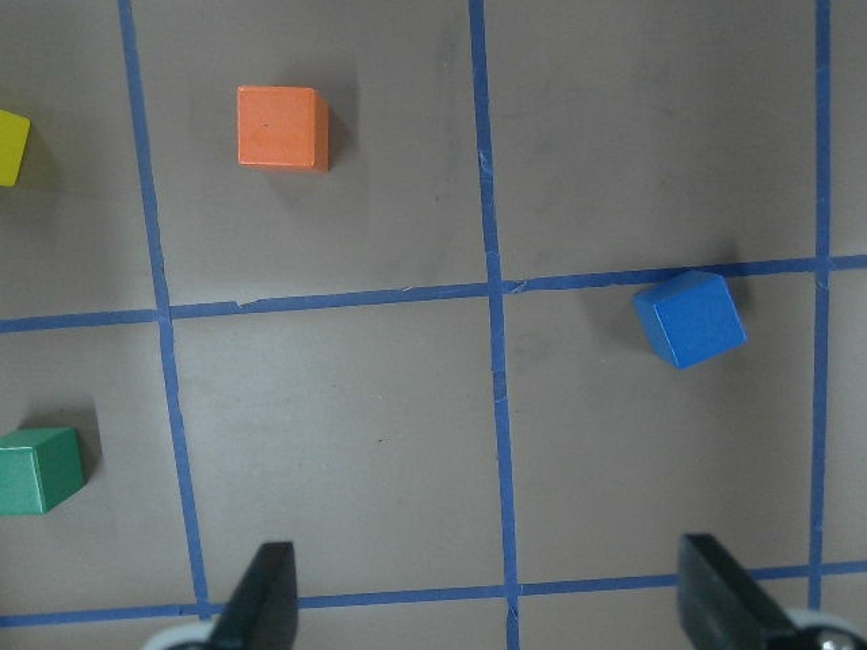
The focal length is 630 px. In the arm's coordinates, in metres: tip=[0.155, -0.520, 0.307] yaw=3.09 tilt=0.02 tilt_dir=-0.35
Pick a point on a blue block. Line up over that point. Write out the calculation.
Blue block: at (687, 314)
Going straight down, the gripper lands at: (463, 367)
Offset right in the image ≈ 0.146 m
Offset up in the image ≈ 0.040 m
Image right, in the arm's axes = (cos(yaw), sin(yaw)) = (cos(3.09), sin(3.09)) = (-0.999, 0.052)
Image up, in the arm's axes = (-sin(yaw), cos(yaw)) = (-0.052, -0.999)
Move = offset right × image right + offset up × image up = 0.146 × (-0.999, 0.052) + 0.040 × (-0.052, -0.999) = (-0.148, -0.032) m
Goal = tip + move = (0.155, -0.520) + (-0.148, -0.032) = (0.007, -0.552) m
Length of the move = √((-0.148)² + (-0.032)²) = 0.151 m
Lined up to begin with (within 0.02 m)? 0.151 ≥ 0.02, so no
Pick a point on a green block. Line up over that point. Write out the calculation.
Green block: at (41, 459)
Going straight down, the gripper lands at: (463, 367)
Offset right in the image ≈ -0.298 m
Offset up in the image ≈ -0.053 m
Image right, in the arm's axes = (cos(yaw), sin(yaw)) = (cos(3.09), sin(3.09)) = (-0.999, 0.052)
Image up, in the arm's axes = (-sin(yaw), cos(yaw)) = (-0.052, -0.999)
Move = offset right × image right + offset up × image up = -0.298 × (-0.999, 0.052) + (-0.053) × (-0.052, -0.999) = (0.300, 0.037) m
Goal = tip + move = (0.155, -0.520) + (0.300, 0.037) = (0.455, -0.483) m
Length of the move = √(0.300² + 0.037²) = 0.302 m
Lined up to begin with (within 0.02 m)? 0.302 ≥ 0.02, so no
